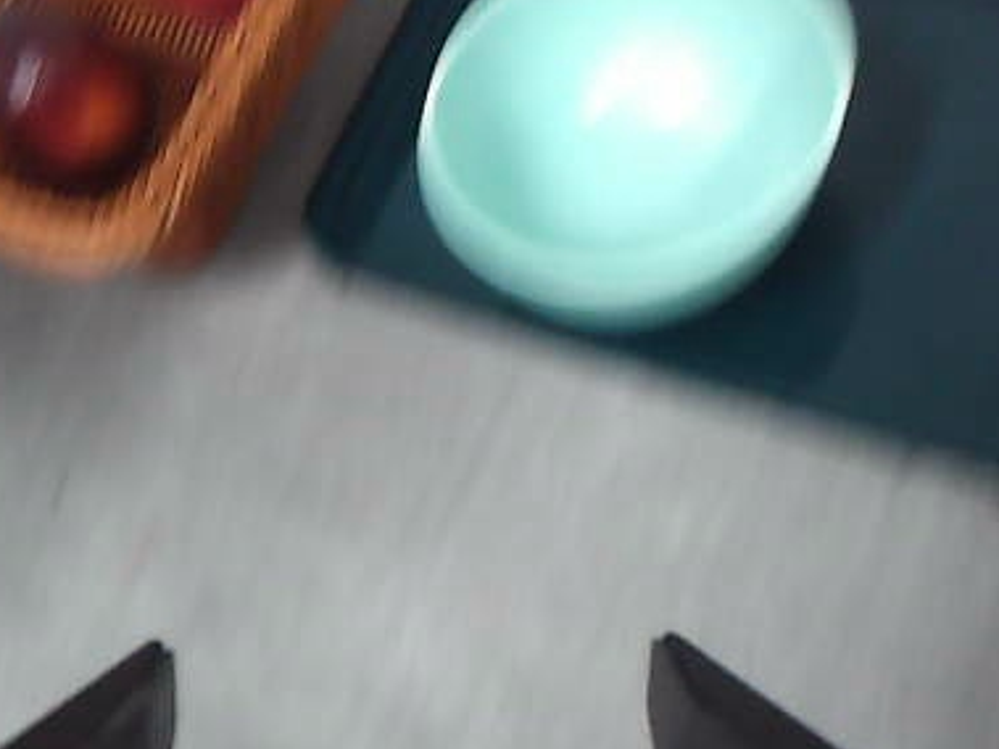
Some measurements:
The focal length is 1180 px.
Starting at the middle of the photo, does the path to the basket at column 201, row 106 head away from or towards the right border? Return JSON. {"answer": "away from"}
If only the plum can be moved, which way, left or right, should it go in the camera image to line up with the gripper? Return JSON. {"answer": "right"}
